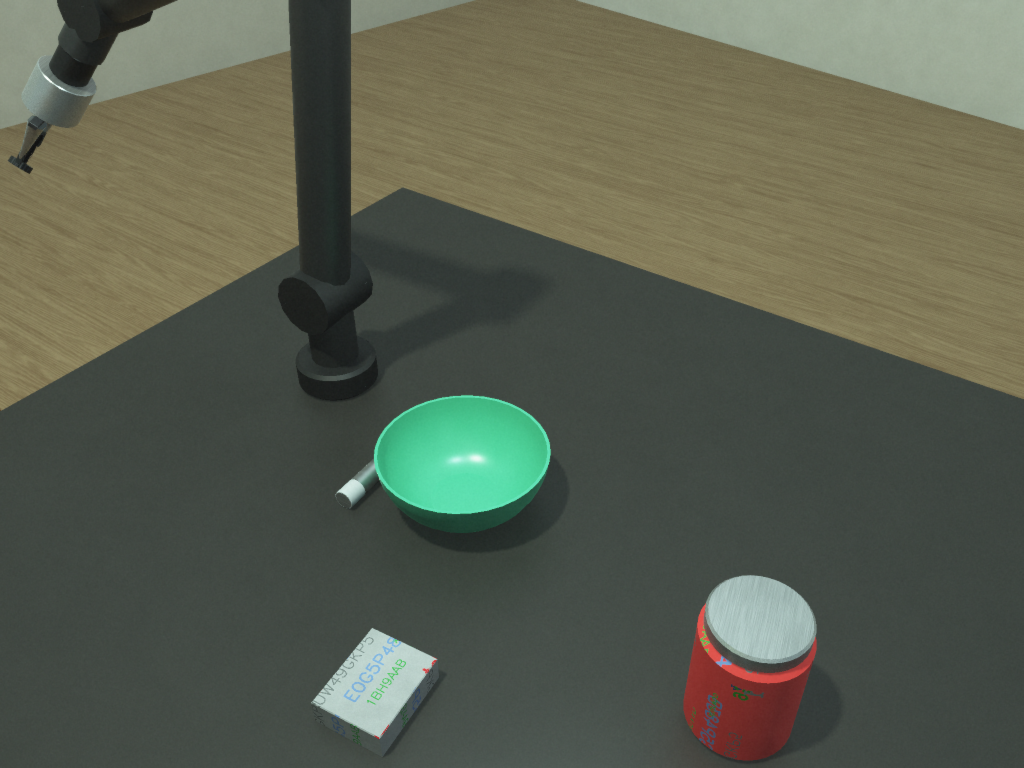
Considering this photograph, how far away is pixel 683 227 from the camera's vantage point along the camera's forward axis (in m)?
2.928

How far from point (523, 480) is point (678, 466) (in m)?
0.169

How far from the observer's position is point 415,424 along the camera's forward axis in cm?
97.1

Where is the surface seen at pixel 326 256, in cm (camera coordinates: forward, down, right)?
(97.9, -13.2, -19.3)

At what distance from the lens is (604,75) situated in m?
3.980

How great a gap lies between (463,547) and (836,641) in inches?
13.58

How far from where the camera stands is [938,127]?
353.1cm

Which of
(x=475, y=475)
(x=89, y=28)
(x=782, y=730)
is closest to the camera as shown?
(x=782, y=730)

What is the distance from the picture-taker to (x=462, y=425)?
99.0 centimetres

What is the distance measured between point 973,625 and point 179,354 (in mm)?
909

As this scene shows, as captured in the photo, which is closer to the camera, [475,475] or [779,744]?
[779,744]

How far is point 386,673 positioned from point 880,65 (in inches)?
147.92

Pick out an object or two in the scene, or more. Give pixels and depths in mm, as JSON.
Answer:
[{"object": "battery", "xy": [358, 486], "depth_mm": 943}, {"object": "jar", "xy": [749, 666], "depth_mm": 659}]

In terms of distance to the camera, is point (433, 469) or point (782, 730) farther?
point (433, 469)

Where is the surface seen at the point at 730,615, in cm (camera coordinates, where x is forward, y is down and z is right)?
(68.3, 16.8, 15.8)

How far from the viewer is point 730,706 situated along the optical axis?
688mm

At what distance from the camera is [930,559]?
2.915ft

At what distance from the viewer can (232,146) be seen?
134.84 inches
